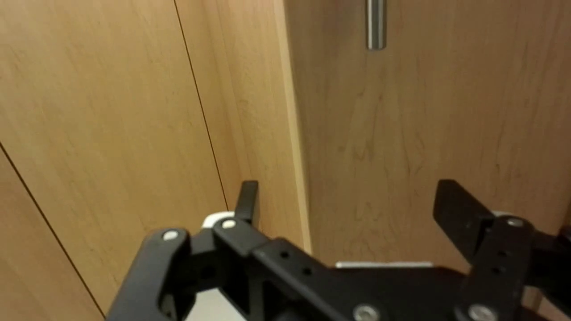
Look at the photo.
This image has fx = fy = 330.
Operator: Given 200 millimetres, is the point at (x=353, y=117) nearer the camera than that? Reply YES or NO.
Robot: NO
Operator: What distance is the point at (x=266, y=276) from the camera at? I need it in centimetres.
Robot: Estimated at 8.9 centimetres.
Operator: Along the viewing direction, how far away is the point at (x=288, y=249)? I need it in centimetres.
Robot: Estimated at 9.3 centimetres.
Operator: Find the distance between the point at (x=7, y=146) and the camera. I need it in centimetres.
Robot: The depth is 61.9 centimetres.
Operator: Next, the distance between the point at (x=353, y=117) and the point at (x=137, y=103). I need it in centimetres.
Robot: Looks like 65.8 centimetres.
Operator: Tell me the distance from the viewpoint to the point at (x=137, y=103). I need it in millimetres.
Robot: Approximately 755 millimetres.
